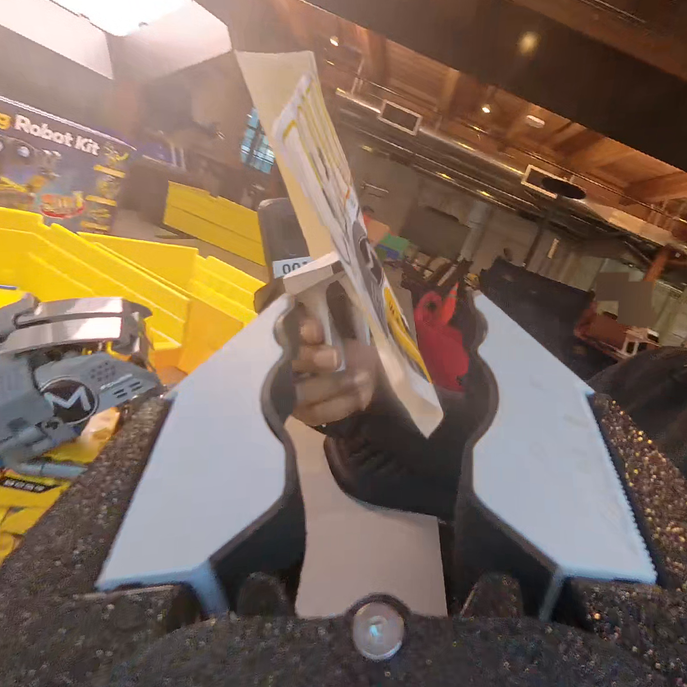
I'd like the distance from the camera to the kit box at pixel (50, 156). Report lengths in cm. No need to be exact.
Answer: approx. 68 cm
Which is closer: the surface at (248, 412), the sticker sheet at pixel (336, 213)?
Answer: the surface at (248, 412)
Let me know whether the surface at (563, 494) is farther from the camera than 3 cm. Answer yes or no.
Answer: yes
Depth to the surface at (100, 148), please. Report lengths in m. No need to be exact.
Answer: approx. 0.72 m
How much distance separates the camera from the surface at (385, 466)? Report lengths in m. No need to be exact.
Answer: approx. 0.50 m
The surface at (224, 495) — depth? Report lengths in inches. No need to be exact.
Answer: approx. 3 in
